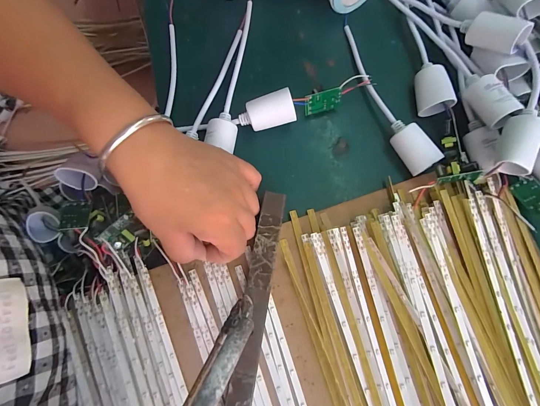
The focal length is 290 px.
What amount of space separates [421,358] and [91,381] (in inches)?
10.20

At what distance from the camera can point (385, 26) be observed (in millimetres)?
324

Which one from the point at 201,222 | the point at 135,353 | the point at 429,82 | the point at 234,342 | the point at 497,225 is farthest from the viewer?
the point at 429,82

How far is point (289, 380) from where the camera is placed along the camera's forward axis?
0.235 m

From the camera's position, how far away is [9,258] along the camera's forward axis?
181 mm

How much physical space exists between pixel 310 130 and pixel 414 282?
0.552ft

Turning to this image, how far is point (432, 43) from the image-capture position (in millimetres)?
301

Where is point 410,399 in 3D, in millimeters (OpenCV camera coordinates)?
(109, 153, 224)

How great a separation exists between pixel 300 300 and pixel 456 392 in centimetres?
13.0

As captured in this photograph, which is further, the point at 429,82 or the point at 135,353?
the point at 429,82

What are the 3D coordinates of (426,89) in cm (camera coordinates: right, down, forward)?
(15.5, -11.2, 28.6)

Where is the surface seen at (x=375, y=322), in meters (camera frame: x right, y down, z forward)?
(0.087, 0.098, 0.236)

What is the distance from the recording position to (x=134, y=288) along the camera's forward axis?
244 millimetres

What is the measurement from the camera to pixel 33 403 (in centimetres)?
16.9

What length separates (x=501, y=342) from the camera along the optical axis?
22.6cm

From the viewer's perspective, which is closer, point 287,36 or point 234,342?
point 234,342

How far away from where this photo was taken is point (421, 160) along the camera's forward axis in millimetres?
267

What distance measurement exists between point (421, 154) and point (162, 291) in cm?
26.2

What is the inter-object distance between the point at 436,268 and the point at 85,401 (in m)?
0.295

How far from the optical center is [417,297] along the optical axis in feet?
0.729

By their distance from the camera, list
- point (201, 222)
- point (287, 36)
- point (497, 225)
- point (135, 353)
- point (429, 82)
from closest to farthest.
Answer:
1. point (201, 222)
2. point (135, 353)
3. point (497, 225)
4. point (429, 82)
5. point (287, 36)

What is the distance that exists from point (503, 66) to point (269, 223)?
0.255 metres

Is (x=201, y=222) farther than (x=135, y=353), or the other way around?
(x=135, y=353)
